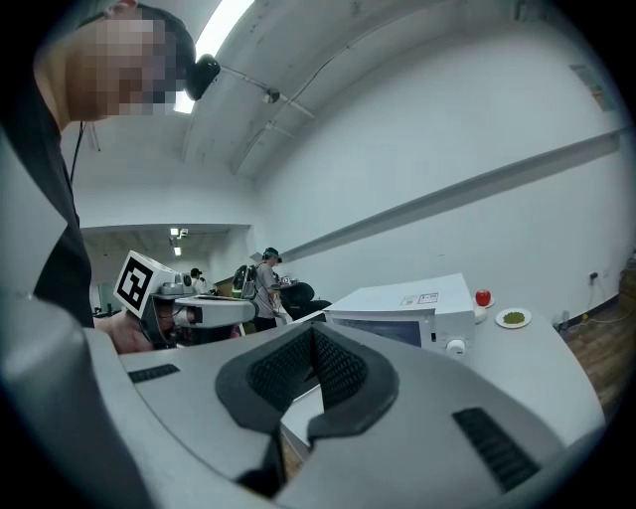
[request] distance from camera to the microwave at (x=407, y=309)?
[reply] approx. 12.0 in
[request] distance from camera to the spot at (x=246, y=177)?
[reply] approx. 103.1 in
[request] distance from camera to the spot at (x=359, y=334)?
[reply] approx. 3.3 in
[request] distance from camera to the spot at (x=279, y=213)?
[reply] approx. 87.9 in
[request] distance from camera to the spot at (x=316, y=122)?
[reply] approx. 63.8 in
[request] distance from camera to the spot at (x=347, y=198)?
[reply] approx. 58.4 in
